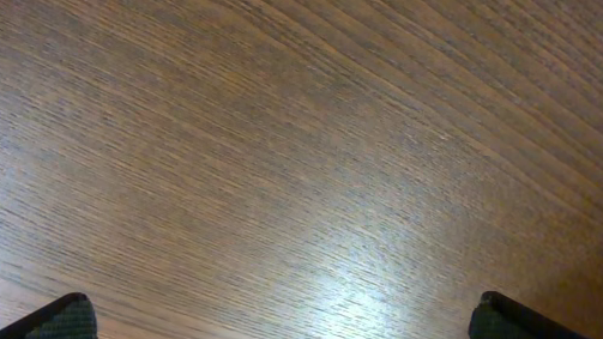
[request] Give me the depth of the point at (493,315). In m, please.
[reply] 0.086
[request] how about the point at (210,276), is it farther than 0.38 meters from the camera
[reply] no
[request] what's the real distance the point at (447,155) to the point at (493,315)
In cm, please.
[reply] 9.5
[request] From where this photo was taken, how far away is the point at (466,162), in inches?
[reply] 6.8
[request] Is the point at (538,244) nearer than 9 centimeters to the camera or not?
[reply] no
